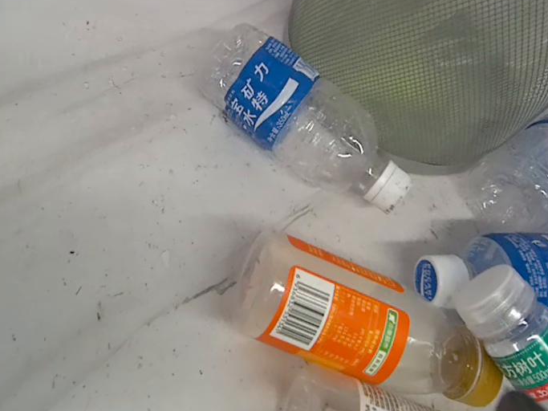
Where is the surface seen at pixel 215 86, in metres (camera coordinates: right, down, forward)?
(-0.049, -0.092, 0.430)

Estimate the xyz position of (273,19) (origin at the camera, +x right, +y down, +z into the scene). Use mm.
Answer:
(-2, -161, 484)

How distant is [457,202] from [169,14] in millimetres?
280

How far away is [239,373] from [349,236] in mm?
123

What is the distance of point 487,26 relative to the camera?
0.317 m

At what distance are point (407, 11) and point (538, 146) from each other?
6.52 inches

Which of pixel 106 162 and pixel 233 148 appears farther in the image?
pixel 233 148

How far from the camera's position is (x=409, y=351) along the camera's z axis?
1.069 feet

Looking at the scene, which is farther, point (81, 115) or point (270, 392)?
point (81, 115)

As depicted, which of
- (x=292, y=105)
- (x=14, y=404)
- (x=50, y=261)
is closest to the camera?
(x=14, y=404)

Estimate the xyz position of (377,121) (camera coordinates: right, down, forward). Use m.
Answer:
(0.075, -0.061, 0.408)

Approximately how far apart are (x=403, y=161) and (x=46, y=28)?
0.306m

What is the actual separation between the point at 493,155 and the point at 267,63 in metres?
0.197

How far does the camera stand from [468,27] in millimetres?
322

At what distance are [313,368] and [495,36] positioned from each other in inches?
8.17

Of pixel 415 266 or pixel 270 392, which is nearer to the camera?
pixel 270 392

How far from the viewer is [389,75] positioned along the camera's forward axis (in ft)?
1.229

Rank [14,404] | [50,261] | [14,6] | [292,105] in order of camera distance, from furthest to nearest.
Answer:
[14,6] > [292,105] > [50,261] > [14,404]

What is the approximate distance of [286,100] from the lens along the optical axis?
0.371 meters

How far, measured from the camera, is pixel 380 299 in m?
0.322

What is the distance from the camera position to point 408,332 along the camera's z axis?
12.78 inches

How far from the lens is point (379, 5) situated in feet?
1.126

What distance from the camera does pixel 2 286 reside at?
320mm
